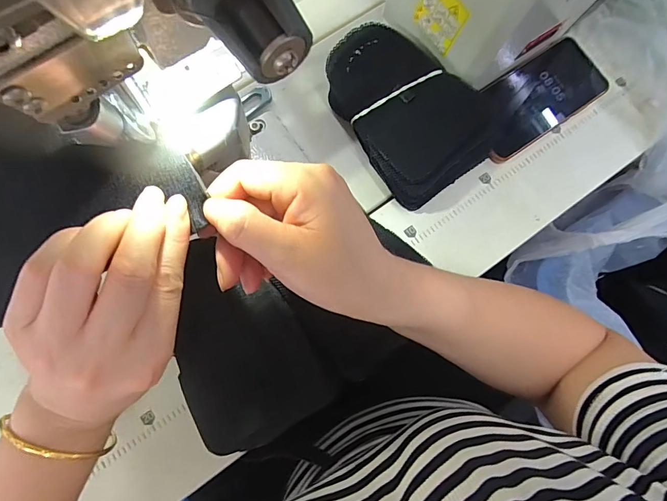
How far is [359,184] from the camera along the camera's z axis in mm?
413

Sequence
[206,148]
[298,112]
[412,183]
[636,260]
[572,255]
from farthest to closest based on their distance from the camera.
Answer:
[636,260], [572,255], [298,112], [412,183], [206,148]

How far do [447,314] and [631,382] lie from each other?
12.2 cm

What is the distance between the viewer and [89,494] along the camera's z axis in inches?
13.16

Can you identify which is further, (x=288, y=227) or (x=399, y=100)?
(x=399, y=100)

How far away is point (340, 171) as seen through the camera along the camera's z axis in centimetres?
41.2

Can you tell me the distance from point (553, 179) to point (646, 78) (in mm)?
138

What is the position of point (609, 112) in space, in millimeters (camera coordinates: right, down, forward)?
(297, -148, 441)

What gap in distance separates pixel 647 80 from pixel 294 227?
440mm

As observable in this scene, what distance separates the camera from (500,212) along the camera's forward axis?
1.378ft

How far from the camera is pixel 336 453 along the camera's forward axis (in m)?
0.411

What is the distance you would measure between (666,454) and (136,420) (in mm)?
377

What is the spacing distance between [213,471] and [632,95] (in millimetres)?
572

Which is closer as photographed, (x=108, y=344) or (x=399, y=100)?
(x=108, y=344)

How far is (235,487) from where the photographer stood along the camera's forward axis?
17.61 inches

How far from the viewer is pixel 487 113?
0.391 meters

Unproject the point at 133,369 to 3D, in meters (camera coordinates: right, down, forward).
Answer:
(-0.092, 0.055, 0.189)

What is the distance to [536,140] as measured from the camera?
434 mm

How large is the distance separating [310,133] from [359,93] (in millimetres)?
62

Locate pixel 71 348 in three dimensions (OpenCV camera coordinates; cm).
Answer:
(-11.4, 4.2, 17.9)

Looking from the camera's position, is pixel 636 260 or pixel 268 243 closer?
pixel 268 243

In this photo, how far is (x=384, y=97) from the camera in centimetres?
38.0

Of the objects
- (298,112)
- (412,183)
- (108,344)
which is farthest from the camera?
(298,112)
